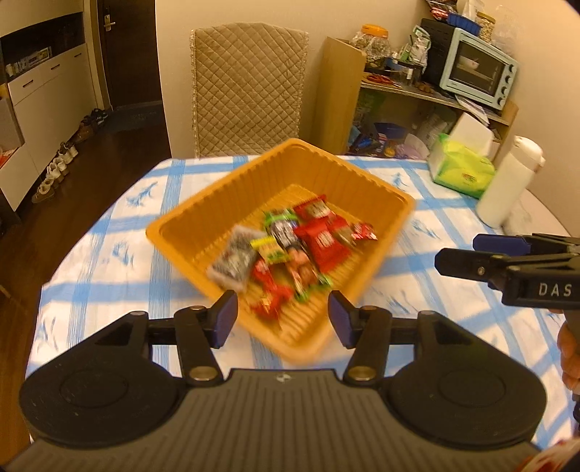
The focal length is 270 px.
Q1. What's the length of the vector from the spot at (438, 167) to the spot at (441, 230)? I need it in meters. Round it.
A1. I'd say 0.15 meters.

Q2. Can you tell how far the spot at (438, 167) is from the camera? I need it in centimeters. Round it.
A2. It's roughly 47 centimeters from the lens.

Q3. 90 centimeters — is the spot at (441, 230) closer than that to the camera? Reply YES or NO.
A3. YES

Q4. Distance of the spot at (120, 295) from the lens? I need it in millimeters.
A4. 273 millimeters from the camera.

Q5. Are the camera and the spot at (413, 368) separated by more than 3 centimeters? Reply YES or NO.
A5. YES

